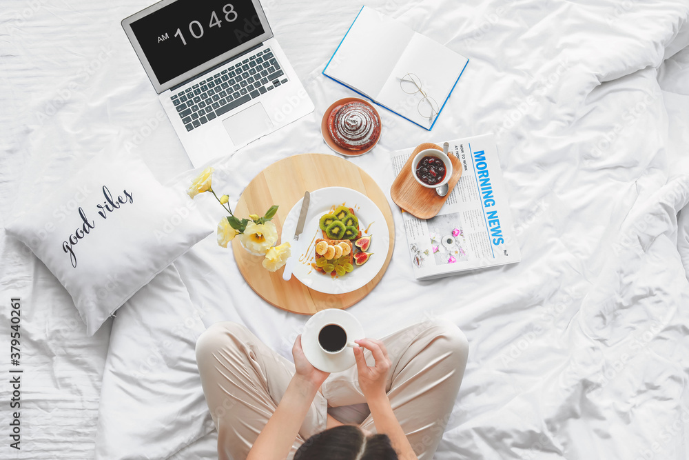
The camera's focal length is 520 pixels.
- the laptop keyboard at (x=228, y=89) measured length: 0.28 meters
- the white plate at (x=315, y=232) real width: 0.24 meters
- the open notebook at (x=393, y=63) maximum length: 0.31 meters
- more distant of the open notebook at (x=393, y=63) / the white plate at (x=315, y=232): the open notebook
